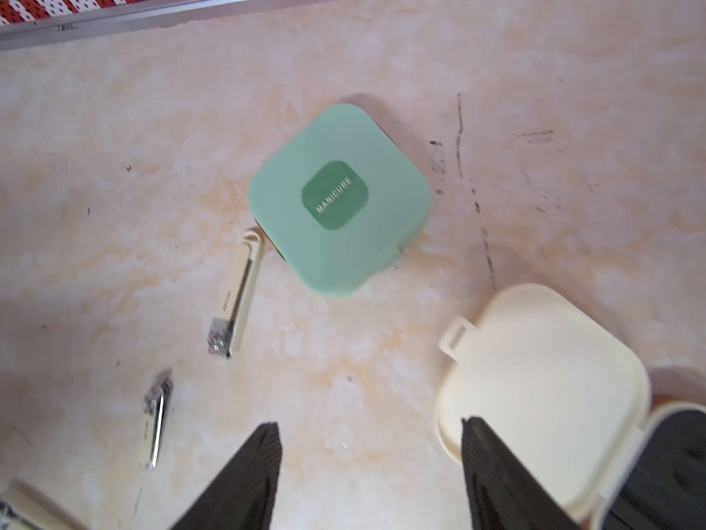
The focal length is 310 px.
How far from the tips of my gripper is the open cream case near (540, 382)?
~0.164 m.
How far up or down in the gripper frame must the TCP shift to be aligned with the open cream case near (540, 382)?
Down: 0.067 m.
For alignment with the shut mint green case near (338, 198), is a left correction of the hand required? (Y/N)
Y.
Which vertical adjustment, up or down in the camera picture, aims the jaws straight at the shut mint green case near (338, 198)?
Up.
